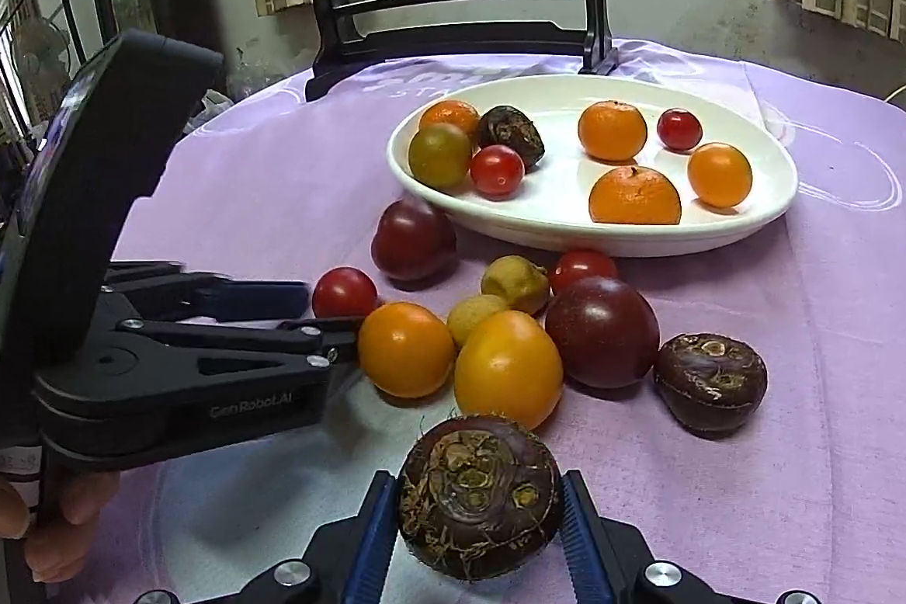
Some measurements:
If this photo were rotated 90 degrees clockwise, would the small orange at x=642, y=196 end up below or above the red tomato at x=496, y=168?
Below

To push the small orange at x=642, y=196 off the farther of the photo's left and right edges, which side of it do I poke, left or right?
Right

